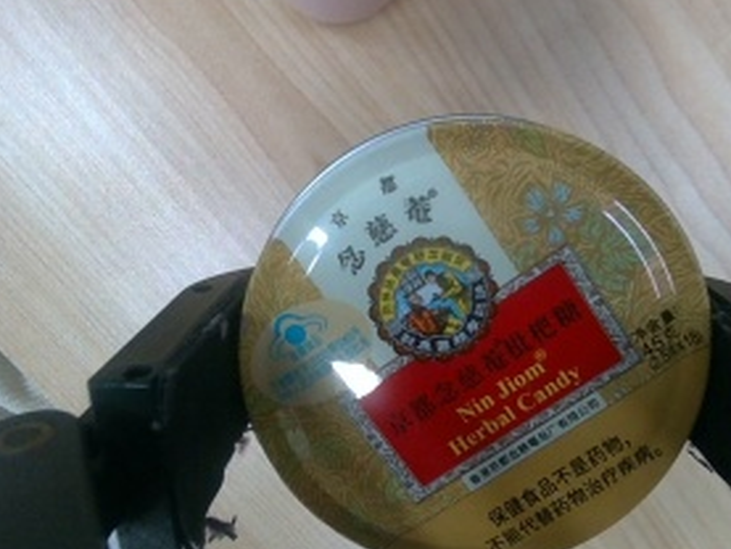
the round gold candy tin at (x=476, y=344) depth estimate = 7.8 cm.
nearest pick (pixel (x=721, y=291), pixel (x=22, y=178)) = Pixel (x=721, y=291).
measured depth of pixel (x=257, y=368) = 8.2 cm.
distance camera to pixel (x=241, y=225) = 20.1 cm.
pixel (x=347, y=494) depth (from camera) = 8.2 cm.
